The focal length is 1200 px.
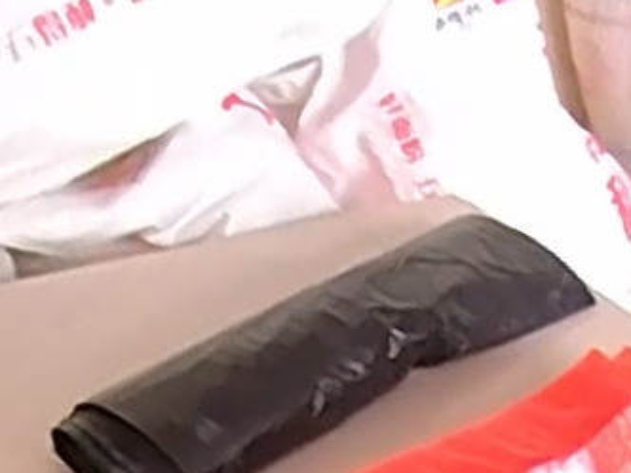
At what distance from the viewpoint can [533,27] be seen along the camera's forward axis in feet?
3.696

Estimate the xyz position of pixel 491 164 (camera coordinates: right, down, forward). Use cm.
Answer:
(16.7, -6.9, 113.1)

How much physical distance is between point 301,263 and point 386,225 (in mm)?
81

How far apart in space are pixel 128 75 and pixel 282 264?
183 mm

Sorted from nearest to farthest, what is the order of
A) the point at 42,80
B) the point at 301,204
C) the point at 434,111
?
1. the point at 42,80
2. the point at 301,204
3. the point at 434,111

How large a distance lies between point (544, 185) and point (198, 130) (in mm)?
352

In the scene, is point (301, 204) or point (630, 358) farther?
point (301, 204)

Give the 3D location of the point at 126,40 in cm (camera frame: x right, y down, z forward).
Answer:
(-13.3, -14.1, 89.2)

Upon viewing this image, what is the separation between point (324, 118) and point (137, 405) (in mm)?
552

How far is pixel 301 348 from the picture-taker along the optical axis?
69.8 centimetres

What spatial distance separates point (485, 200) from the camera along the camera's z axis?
1141 mm

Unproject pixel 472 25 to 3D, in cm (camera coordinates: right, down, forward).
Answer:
(14.9, -20.2, 113.1)

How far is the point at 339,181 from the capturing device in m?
1.187

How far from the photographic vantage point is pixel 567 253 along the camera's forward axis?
115.4 centimetres

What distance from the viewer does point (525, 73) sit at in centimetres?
112.6

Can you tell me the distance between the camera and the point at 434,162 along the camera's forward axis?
1131 millimetres

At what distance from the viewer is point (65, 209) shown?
0.892m

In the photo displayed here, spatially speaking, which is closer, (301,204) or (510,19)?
(301,204)

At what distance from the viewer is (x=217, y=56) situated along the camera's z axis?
97.4 centimetres

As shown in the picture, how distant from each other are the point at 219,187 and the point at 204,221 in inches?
1.24

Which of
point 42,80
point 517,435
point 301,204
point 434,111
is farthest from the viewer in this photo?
point 434,111

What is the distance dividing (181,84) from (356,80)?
0.230 m

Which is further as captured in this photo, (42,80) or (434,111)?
(434,111)
